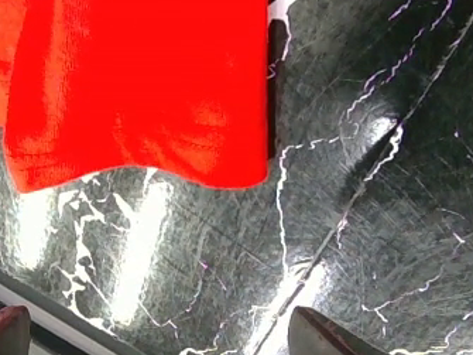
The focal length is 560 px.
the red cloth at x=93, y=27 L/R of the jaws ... left
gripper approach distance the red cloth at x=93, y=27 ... 0.06 meters
